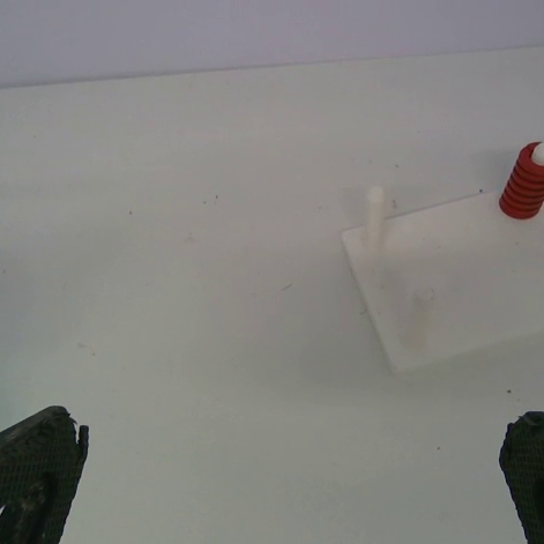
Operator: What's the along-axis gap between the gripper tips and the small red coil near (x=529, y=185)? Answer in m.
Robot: 0.243 meters.
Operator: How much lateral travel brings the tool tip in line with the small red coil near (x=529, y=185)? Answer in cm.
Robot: Right: 17.2 centimeters.
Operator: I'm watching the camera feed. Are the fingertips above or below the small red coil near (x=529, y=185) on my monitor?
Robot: Below.
